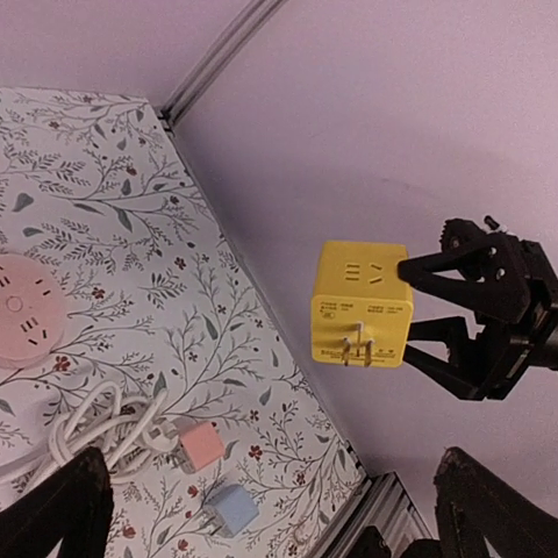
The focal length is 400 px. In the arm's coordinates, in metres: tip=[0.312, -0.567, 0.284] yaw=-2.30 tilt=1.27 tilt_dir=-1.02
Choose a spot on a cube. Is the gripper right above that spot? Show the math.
Cube: pixel (362, 305)
Going straight down, the gripper lands at: (39, 502)
Offset right in the image ~ 0.088 m
Offset up in the image ~ 0.112 m
Image right, in the arm's axes = (cos(yaw), sin(yaw)) = (cos(-2.30), sin(-2.30)) = (-0.666, -0.746)
Image up, in the arm's axes = (-sin(yaw), cos(yaw)) = (0.746, -0.666)
Move = offset right * image right + offset up * image up = 0.088 * (-0.666, -0.746) + 0.112 * (0.746, -0.666) = (0.025, -0.140) m
Goal = tip + move = (0.312, -0.567) + (0.025, -0.140) = (0.337, -0.707) m
Distance to move = sqrt(0.025**2 + (-0.140)**2) = 0.142 m
Lined up (within 0.02 m)? 0.142 >= 0.02, so no
